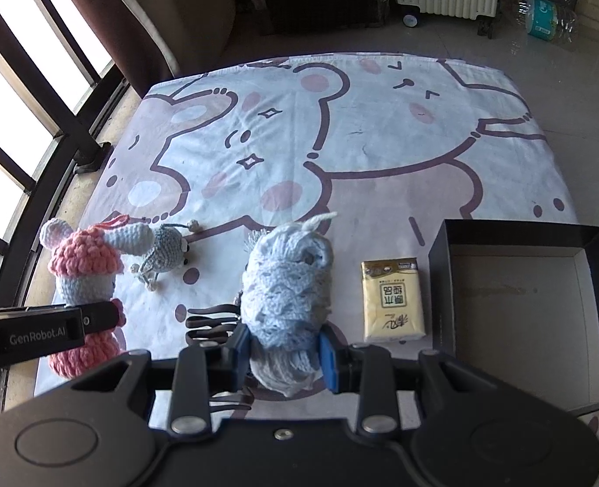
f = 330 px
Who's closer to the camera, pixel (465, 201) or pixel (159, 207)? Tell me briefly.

Pixel (465, 201), it seems.

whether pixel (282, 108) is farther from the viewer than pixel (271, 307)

Yes

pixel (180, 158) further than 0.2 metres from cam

Yes

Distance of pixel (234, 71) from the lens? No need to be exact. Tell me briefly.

Maybe 0.54 metres.

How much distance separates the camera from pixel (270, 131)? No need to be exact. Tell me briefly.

Somewhere near 0.45 metres.

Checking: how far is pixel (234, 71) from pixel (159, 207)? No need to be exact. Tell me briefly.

~0.31 metres

